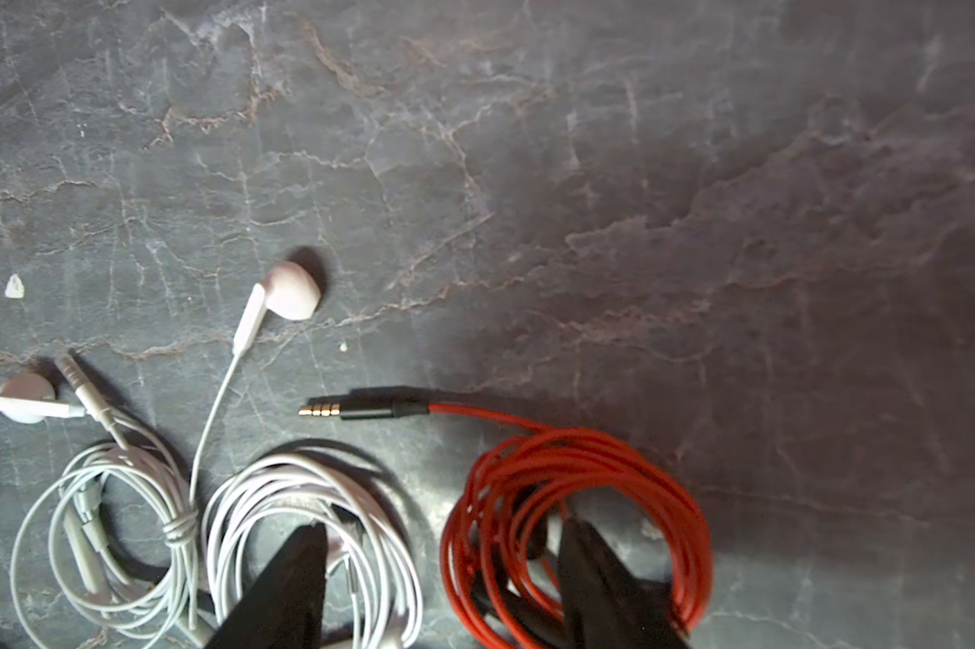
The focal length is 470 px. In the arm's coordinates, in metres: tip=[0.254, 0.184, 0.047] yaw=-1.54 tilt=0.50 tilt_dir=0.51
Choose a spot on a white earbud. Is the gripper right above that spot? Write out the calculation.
White earbud: at (285, 293)
Where the gripper would land: (460, 501)
Gap right in the picture ≈ -0.051 m
Gap up in the picture ≈ 0.048 m
Picture right, in the arm's axes = (cos(yaw), sin(yaw)) = (cos(-1.54), sin(-1.54)) = (0.031, -1.000)
Picture up, in the arm's axes = (-sin(yaw), cos(yaw)) = (1.000, 0.031)
Move = gap right × picture right + gap up × picture up = -0.051 × (0.031, -1.000) + 0.048 × (1.000, 0.031) = (0.046, 0.052) m
Goal = tip + move = (0.254, 0.184) + (0.046, 0.052) = (0.300, 0.236) m
Distance to move = √(0.046² + 0.052²) = 0.069 m
Lined up (within 0.02 m)? 0.069 ≥ 0.02, so no
